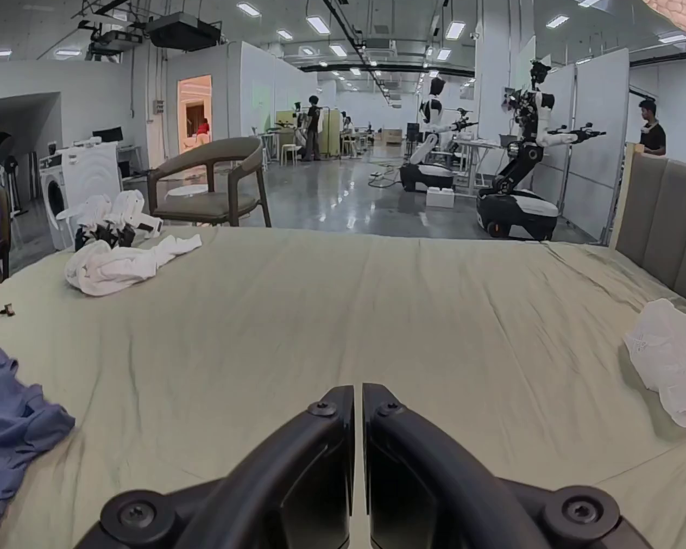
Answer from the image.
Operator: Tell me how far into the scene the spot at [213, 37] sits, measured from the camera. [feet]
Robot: 17
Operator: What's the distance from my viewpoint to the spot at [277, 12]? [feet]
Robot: 18
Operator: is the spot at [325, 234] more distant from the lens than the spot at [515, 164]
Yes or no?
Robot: no
